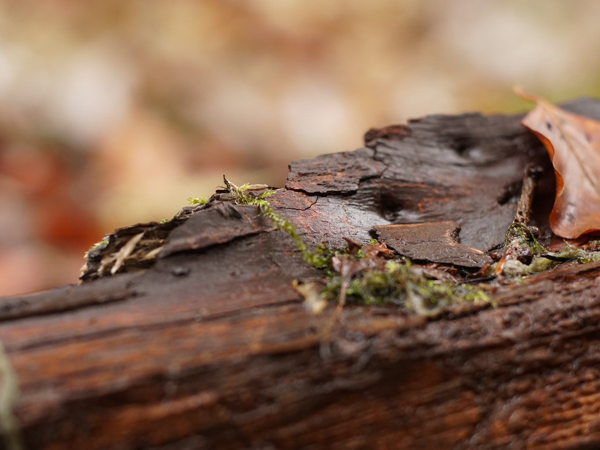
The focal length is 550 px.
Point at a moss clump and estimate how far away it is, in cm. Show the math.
Pixel: (404, 290)
Endpoints: (326, 283), (490, 300)
Span in the image = √((490 - 326)² + (300 - 283)²) = 165 px
True span ≈ 3.6 cm
Distance from the camera = focal length · true span / span in the image = 550 · 3.6 / 165 = 12.0 cm
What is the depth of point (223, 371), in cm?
10.3
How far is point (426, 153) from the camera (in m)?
0.179
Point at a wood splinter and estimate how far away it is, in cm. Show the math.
Pixel: (527, 193)
Endpoints: (521, 222), (534, 164)
Span in the image = √((534 - 521)² + (222 - 164)²) = 59 px
True span ≈ 1.8 cm
Distance from the camera = focal length · true span / span in the image = 550 · 1.8 / 59 = 16.8 cm
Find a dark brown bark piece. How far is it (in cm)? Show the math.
Pixel: (430, 244)
Endpoints: (373, 228), (492, 261)
Span in the image = √((492 - 373)² + (261 - 228)²) = 123 px
True span ≈ 3.2 cm
Distance from the camera = focal length · true span / span in the image = 550 · 3.2 / 123 = 14.3 cm
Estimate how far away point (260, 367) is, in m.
0.105
